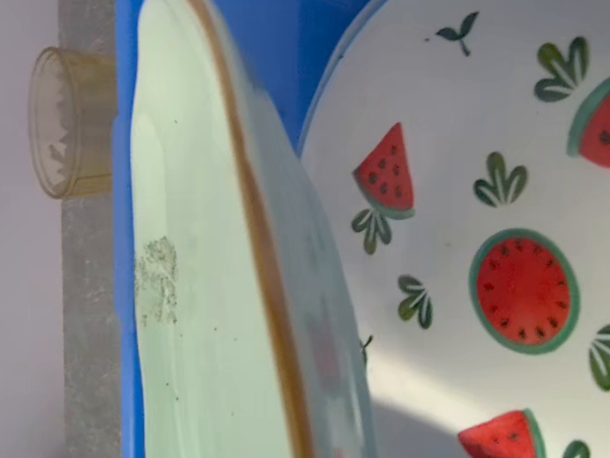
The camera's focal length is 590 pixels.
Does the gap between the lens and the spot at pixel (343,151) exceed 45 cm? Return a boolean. False
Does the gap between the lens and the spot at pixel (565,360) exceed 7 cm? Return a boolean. True
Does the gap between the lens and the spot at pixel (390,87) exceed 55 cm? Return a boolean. False
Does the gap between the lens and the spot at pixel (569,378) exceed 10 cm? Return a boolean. True
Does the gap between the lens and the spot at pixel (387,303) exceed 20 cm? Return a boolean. True
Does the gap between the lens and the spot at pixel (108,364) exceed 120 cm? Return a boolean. False
